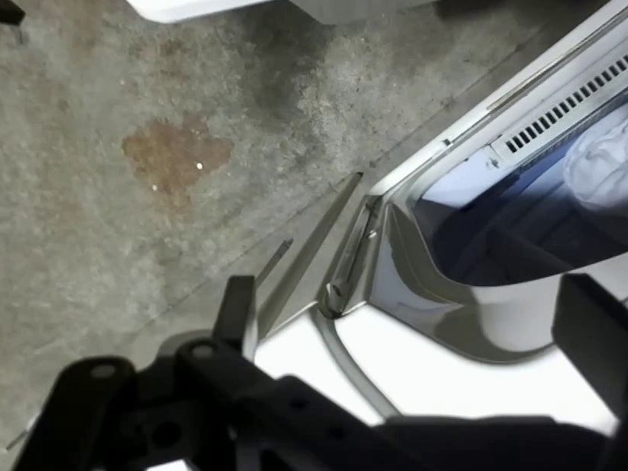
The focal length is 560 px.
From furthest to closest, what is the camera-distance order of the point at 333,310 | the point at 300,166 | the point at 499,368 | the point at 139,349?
1. the point at 139,349
2. the point at 300,166
3. the point at 333,310
4. the point at 499,368

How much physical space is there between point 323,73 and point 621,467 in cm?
111.3

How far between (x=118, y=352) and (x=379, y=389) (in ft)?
3.92

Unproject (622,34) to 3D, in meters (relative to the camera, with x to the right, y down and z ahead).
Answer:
(0.311, -0.204, 0.572)

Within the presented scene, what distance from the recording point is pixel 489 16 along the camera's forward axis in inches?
41.23

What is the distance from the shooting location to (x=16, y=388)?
4.856ft

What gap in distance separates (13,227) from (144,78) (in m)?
0.51

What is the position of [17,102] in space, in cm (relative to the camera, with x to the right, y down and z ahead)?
(-67.9, -30.6, 127.1)

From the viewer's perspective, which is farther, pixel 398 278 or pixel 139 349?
pixel 139 349

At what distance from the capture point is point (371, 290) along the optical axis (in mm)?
364

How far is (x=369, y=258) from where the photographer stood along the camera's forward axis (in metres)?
0.45

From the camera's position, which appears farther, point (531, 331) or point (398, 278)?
point (398, 278)

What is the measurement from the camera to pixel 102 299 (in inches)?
53.53

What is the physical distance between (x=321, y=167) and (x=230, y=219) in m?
0.24

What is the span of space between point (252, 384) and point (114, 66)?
4.101 feet

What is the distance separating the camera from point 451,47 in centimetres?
107.3

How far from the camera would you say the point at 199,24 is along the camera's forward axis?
1.15 meters

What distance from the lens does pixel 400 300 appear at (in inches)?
14.01

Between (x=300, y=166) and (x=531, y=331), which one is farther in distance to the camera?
(x=300, y=166)

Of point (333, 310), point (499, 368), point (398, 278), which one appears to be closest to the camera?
point (499, 368)

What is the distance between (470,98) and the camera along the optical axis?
1088 mm

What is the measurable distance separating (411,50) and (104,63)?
657 mm

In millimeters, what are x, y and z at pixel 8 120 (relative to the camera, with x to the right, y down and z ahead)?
(-708, -267, 1286)
